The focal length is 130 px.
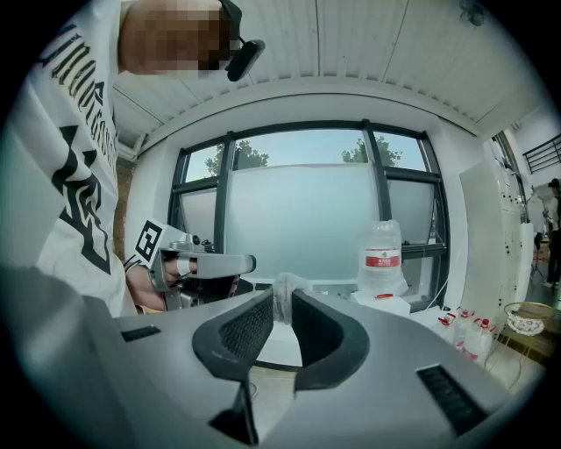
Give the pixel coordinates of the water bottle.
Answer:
(383, 255)

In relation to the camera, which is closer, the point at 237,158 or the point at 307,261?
the point at 307,261

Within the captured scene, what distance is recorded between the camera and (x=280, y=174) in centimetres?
137.4

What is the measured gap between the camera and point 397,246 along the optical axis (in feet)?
1.97

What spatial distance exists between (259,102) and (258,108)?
0.258 ft

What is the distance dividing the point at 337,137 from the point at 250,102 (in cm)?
105.9

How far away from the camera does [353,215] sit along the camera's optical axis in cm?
121.3

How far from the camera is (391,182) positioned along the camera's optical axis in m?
1.17

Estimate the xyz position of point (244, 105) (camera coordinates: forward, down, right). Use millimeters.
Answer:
(1159, -1329, -434)

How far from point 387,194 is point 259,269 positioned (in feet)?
4.99

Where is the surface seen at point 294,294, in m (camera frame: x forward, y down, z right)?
(0.095, 0.054, 0.009)

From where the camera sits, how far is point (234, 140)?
152.7cm

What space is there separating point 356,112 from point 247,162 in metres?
1.42

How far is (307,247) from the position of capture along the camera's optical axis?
1264 mm

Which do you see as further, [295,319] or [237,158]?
[237,158]

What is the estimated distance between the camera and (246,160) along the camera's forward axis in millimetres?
1484

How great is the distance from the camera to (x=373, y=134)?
3.778 feet
